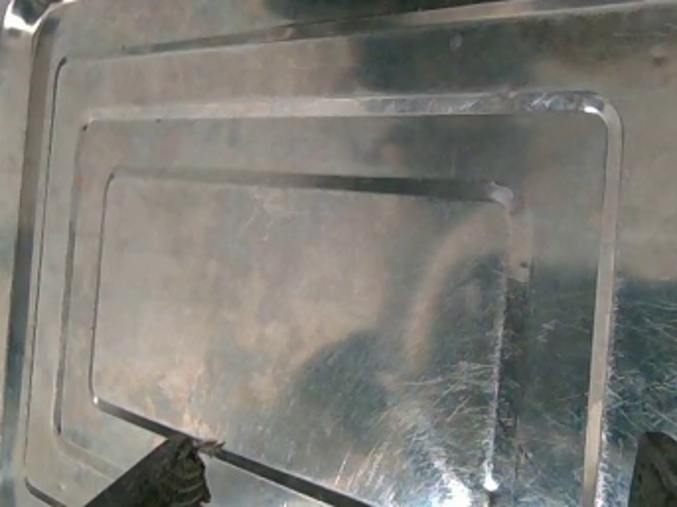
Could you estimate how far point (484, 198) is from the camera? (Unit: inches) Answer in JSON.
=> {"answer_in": 7.2}
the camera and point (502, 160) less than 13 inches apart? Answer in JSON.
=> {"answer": true}
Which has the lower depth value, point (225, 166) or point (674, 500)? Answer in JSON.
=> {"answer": "point (674, 500)"}
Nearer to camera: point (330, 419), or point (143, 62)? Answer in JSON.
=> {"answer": "point (330, 419)"}
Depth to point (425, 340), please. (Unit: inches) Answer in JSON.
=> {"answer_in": 7.7}
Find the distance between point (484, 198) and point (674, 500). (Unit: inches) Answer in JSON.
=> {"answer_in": 4.4}
